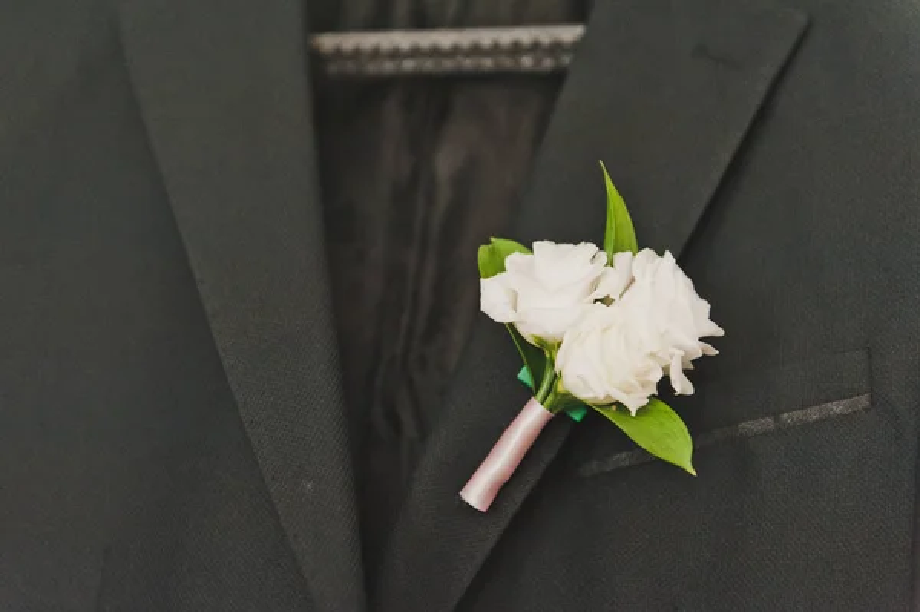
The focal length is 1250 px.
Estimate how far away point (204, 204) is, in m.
0.471
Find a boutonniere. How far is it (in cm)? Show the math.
Position in the image: (592, 339)
Endpoints: (482, 511), (620, 195)
Apparent size = sqrt((620 - 482)^2 + (511 - 195)^2) = 345 px
True size: about 11.6 cm
Depth = focal length * true size / apparent size = 1250 * 11.6 / 345 = 42.0 cm
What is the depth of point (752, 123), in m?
0.484
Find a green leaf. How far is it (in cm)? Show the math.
Position in the image: (655, 431)
Endpoints: (592, 407), (692, 454)
Apparent size = sqrt((692 - 592)^2 + (454 - 407)^2) = 110 px
True size: about 3.8 cm
Depth = focal length * true size / apparent size = 1250 * 3.8 / 110 = 43.2 cm
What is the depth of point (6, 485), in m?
0.466
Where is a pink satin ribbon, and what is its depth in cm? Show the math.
Position in the image: (505, 456)
Endpoints: (471, 505), (542, 407)
Apparent size = sqrt((542 - 471)^2 + (505 - 407)^2) = 121 px
True size: about 4.3 cm
Depth = focal length * true size / apparent size = 1250 * 4.3 / 121 = 44.4 cm
